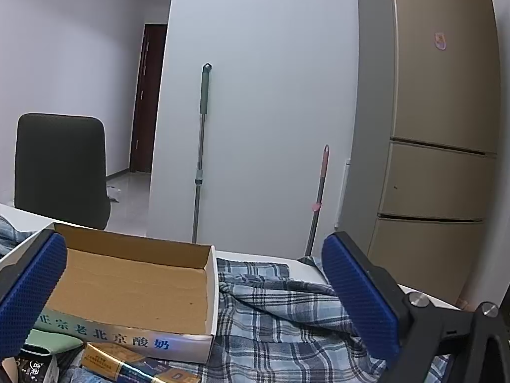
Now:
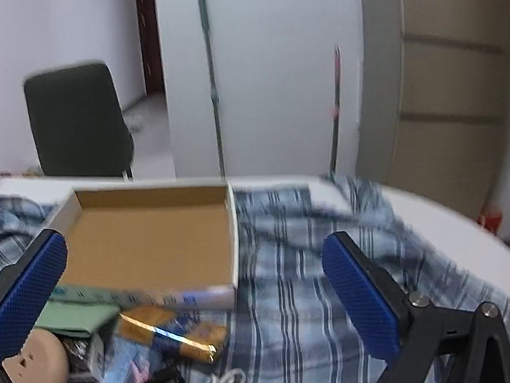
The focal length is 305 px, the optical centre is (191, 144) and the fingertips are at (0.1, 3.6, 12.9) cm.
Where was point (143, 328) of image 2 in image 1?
[110, 360]
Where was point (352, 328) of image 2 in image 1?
out of view
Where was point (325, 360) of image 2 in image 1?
out of view
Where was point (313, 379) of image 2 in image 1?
out of view
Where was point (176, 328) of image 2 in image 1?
[145, 367]
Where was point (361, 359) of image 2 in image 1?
out of view
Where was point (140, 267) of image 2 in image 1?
[110, 308]
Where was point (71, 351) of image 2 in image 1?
[23, 370]
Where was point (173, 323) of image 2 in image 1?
[142, 363]
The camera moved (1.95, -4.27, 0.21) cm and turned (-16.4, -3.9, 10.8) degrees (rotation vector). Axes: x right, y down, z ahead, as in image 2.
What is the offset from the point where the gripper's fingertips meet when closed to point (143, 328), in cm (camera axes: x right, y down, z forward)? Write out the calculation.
In image 1: (110, 360)
Lens distortion: too large to triangulate
Depth ~ 21.7 cm
Right of the camera ~ -4.0 cm
Down from the camera ~ 15.2 cm
From the fingertips = (right, down, depth) - fingertips = (-4.0, 15.2, 21.7) - (0.1, 3.6, 12.9) = (-4.1, 11.6, 8.8) cm
If I closed now, would that point be between the fingertips? no
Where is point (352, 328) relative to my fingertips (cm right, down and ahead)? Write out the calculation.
In image 1: out of view, so can't triangulate
Depth ~ 22.1 cm
Right of the camera ~ 15.3 cm
Down from the camera ~ 17.5 cm
From the fingertips = (right, down, depth) - fingertips = (15.3, 17.5, 22.1) - (0.1, 3.6, 12.9) = (15.2, 13.9, 9.2) cm
If I closed now, would that point be between the fingertips? no
